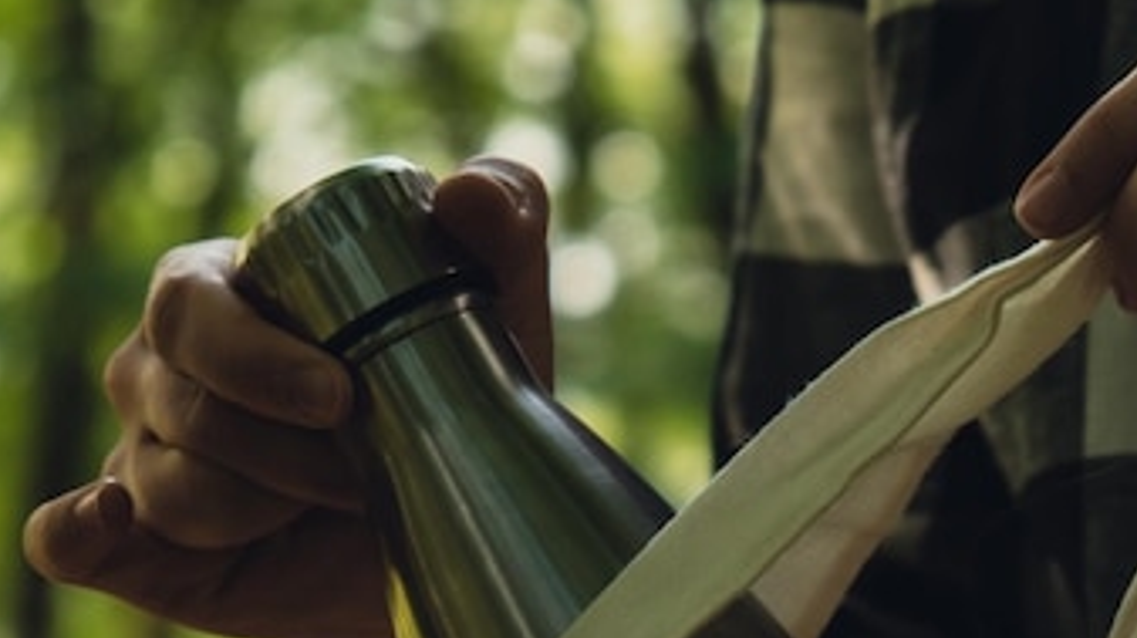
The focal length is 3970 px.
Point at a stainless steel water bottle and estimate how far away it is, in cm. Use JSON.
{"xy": [521, 524], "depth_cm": 82.6}
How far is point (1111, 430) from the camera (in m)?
1.010
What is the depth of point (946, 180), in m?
1.073
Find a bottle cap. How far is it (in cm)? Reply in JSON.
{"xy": [349, 248], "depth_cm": 84.8}
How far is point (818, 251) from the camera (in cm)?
115.8
